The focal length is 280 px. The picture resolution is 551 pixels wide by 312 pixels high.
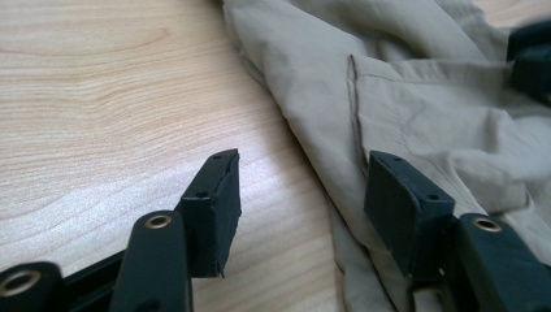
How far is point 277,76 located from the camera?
0.432ft

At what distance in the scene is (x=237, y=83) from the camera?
166mm

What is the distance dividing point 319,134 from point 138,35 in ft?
0.422

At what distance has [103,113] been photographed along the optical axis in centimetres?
13.8

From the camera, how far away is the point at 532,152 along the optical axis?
0.116m

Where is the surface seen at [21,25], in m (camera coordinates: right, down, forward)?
(-0.138, -0.071, 0.153)

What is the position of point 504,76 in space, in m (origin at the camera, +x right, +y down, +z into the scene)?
(0.121, -0.042, 0.146)

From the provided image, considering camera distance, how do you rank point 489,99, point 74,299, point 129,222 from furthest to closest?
point 489,99 > point 129,222 > point 74,299

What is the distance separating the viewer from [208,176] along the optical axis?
0.083 metres

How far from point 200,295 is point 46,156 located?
9.0 cm

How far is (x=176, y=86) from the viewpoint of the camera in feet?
0.510

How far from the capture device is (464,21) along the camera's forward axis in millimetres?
202

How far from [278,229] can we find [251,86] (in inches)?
3.37

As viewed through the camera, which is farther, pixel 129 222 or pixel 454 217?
pixel 129 222

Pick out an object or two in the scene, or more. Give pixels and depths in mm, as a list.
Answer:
- patch pocket [415,122]: 124 mm

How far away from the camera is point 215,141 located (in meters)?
0.144

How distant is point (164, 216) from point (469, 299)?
0.072 meters

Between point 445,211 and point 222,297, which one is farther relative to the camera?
point 222,297
